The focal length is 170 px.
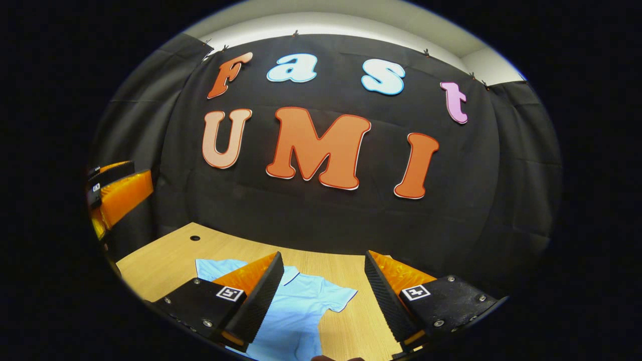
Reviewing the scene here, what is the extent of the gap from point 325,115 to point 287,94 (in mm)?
206

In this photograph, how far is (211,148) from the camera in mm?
599

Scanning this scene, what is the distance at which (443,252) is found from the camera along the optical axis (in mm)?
536

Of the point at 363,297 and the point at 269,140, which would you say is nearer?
the point at 363,297

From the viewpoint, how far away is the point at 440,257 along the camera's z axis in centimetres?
53.8

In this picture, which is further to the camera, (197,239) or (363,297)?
(197,239)

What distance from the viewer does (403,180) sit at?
575 mm

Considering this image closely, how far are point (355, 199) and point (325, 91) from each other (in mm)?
519

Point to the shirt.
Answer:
(301, 311)

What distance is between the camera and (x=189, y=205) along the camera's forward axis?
629mm

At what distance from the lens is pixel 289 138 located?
573 mm

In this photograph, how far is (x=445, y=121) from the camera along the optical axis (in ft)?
1.771

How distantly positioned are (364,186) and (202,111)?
36.14 inches

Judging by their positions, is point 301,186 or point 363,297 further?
point 301,186

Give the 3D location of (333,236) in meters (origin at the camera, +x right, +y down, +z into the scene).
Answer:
(0.049, 0.250, 0.648)

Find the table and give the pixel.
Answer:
(165, 260)

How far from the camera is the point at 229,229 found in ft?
2.157

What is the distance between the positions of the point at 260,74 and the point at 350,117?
515 millimetres

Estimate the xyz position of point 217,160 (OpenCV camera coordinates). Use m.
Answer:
(-0.469, -0.127, 0.603)
